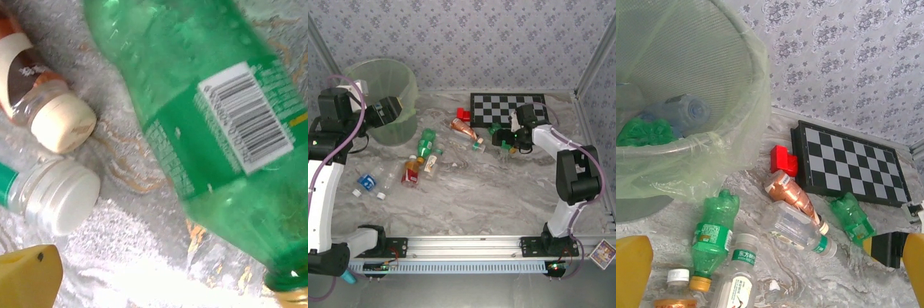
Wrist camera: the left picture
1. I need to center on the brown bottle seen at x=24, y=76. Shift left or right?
left
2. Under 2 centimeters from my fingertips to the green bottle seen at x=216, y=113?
No
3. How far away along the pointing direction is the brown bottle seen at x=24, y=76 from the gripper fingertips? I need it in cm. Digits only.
8
